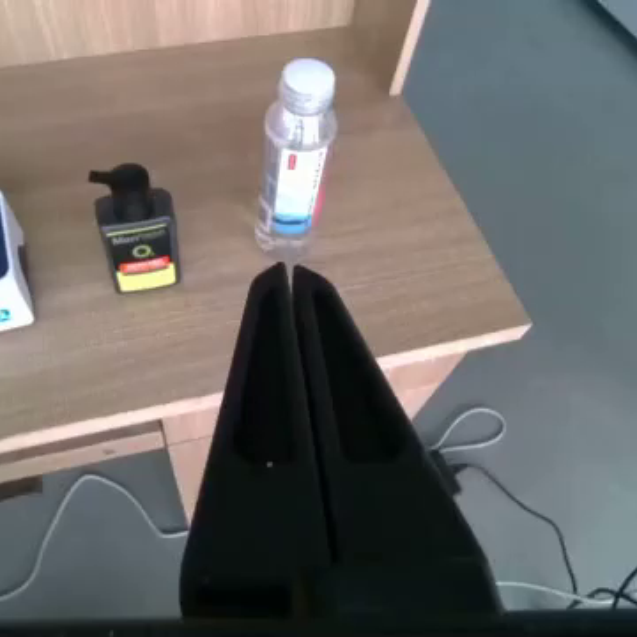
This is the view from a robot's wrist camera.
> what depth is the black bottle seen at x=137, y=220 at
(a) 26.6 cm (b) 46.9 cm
(b) 46.9 cm
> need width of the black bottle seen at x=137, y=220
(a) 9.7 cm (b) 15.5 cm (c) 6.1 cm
(c) 6.1 cm
